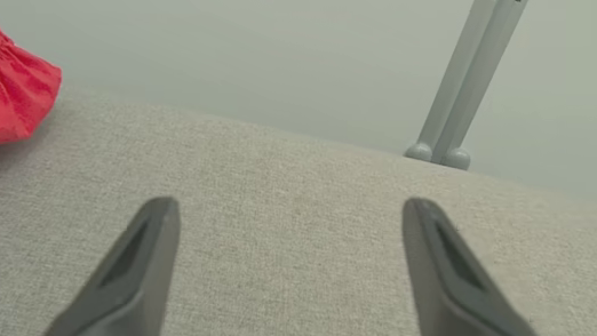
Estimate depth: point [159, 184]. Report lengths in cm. 33.3 cm
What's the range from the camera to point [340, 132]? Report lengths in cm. 80.0 cm
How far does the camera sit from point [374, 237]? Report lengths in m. 0.341 m
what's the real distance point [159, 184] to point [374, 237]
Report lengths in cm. 13.3 cm
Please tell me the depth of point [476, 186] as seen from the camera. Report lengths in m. 0.434 m
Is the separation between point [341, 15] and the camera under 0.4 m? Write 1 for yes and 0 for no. 0
